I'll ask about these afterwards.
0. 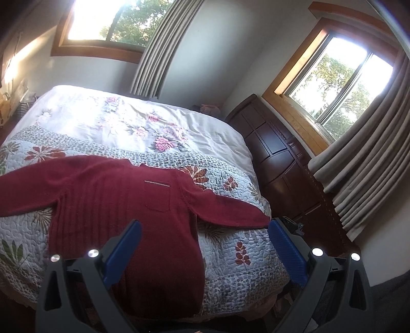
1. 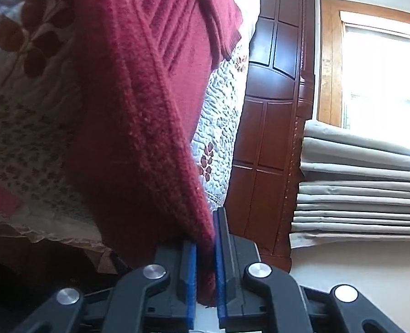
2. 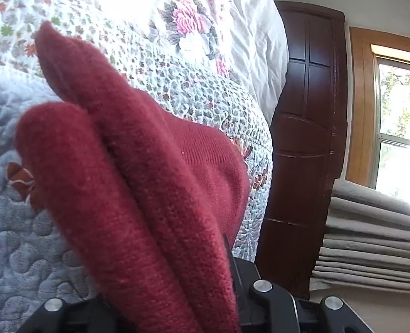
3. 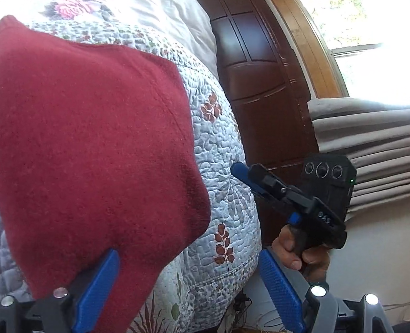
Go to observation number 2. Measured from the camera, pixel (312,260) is 110.0 centimeters away.
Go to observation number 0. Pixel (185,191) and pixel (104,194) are 27.7 centimeters apart.
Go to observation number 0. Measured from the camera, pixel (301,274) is 6.6 centimeters away.
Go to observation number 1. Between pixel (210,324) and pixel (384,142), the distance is 127.1 centimeters.
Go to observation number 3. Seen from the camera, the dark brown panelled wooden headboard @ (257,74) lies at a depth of 94.8 centimeters.
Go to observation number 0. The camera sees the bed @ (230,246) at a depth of 56.5 centimeters.
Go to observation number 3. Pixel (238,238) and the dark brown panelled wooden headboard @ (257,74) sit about 80.3 centimeters from each other.
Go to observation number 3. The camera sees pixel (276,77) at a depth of 92.9 centimeters.
